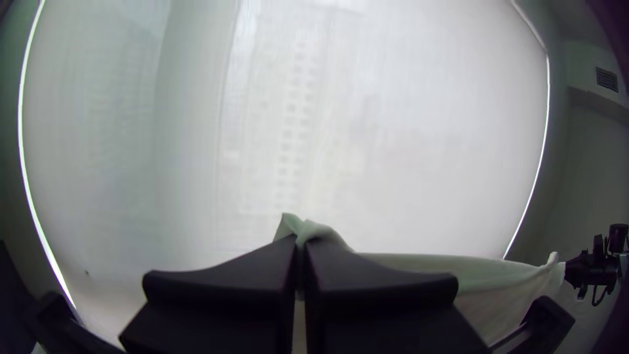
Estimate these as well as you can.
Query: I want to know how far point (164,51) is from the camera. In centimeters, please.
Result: Roughly 28.3 centimeters
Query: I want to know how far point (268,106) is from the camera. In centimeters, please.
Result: Roughly 34.7 centimeters
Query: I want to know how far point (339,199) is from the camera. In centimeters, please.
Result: Roughly 42.2 centimeters
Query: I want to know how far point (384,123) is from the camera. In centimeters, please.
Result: Roughly 38.9 centimeters
